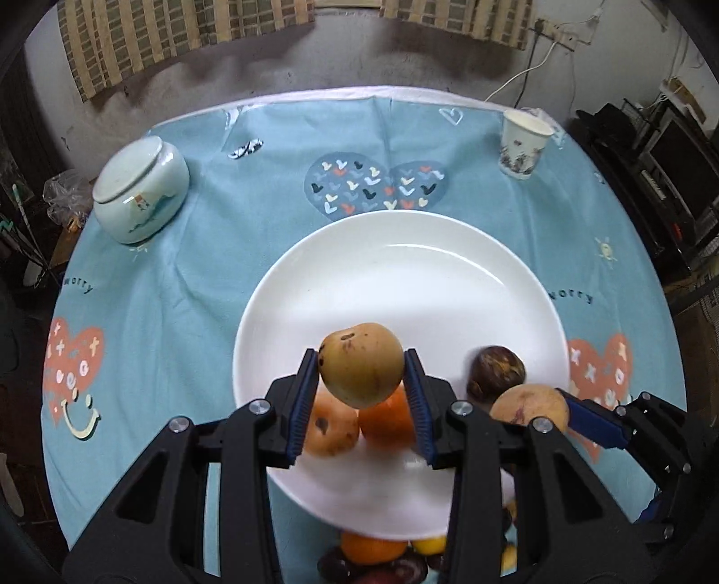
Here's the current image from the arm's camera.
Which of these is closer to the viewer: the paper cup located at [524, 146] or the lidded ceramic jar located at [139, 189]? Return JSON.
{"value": "lidded ceramic jar"}
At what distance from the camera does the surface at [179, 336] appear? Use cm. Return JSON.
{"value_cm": 20.3}
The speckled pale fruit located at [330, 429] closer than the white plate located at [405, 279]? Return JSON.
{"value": true}
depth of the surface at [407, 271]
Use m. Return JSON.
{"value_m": 0.234}
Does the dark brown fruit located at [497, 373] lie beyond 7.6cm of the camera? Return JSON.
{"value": true}
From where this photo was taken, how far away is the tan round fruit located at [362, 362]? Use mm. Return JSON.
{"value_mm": 104}
